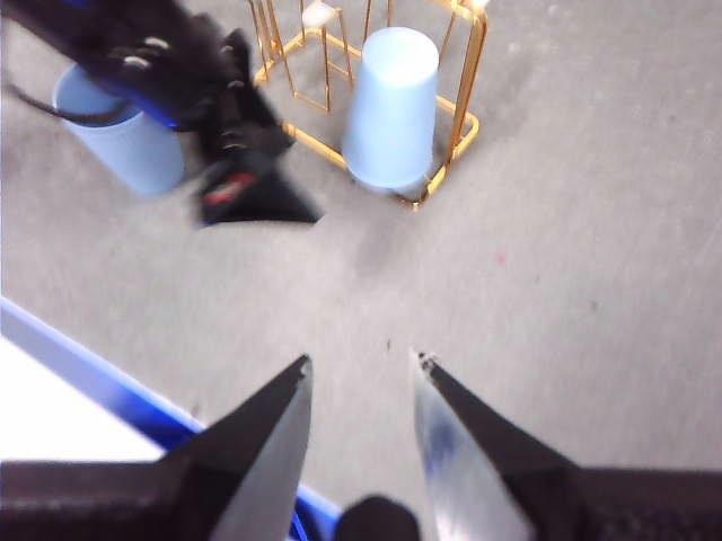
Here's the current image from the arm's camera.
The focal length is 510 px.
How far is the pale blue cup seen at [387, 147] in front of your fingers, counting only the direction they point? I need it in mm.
About 315 millimeters.
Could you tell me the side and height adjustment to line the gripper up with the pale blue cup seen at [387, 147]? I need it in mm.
14 millimeters right; 15 millimeters up.
